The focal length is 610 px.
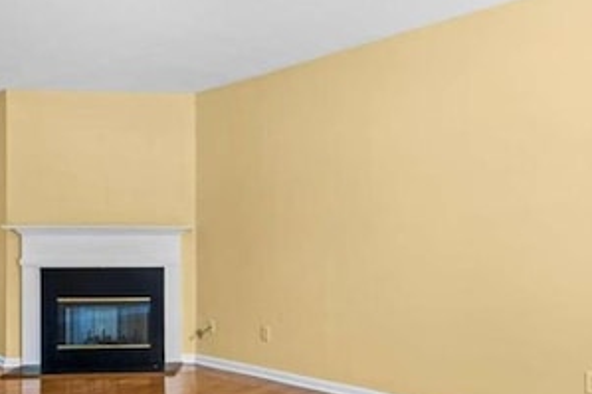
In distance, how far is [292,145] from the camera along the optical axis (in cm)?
510

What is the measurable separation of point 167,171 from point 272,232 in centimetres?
143

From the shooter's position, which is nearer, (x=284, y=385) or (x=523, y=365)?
(x=523, y=365)

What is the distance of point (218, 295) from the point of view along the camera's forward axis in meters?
5.69

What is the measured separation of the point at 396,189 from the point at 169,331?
275 cm

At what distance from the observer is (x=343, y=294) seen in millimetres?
4614

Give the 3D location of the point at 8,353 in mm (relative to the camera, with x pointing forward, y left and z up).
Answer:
(5673, 2663, -1468)

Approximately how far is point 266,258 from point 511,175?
229 centimetres

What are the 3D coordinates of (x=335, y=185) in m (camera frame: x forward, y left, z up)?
(4.74, -0.31, 0.08)

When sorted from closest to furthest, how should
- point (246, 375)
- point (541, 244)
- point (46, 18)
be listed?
1. point (541, 244)
2. point (46, 18)
3. point (246, 375)

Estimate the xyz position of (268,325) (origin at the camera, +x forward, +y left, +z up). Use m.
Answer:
(5.19, 0.23, -1.11)

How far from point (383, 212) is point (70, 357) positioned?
10.6 feet

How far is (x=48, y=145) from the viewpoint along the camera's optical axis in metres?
5.93

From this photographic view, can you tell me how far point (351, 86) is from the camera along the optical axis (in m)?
4.69

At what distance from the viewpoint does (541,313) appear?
3524mm

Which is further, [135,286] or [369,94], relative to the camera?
[135,286]

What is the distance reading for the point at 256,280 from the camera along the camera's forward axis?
5.33 metres

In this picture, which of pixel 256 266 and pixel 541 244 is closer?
pixel 541 244

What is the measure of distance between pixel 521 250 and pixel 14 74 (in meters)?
4.37

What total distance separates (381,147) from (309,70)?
99 centimetres

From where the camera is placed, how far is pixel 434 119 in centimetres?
416

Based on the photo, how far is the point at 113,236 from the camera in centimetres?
574

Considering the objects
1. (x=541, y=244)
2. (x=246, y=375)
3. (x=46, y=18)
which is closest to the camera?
(x=541, y=244)
